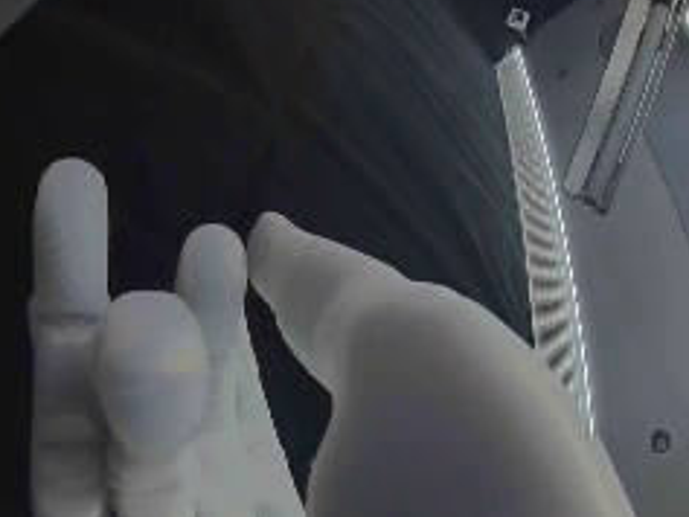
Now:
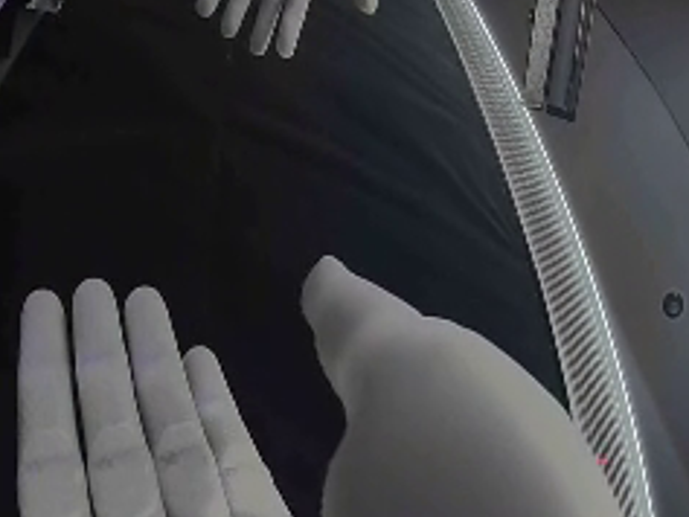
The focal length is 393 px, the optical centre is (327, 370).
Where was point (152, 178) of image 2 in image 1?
[201, 122]
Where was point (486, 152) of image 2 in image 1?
[513, 240]
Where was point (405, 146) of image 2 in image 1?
[440, 201]
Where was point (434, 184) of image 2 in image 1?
[459, 246]
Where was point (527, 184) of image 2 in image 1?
[545, 283]
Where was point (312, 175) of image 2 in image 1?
[348, 187]
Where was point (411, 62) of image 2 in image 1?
[463, 130]
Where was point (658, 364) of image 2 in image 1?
[634, 492]
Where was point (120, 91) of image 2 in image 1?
[193, 34]
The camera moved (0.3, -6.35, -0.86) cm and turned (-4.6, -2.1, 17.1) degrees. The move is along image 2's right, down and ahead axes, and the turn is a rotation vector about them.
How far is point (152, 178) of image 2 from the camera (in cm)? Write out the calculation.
Same point in image 1: (201, 122)
Lens distortion: too large to triangulate
Depth by eye ~ 70.8 cm
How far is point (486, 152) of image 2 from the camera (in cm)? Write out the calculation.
Same point in image 1: (513, 240)
Lens distortion: too large to triangulate
Depth by eye ~ 160.9 cm
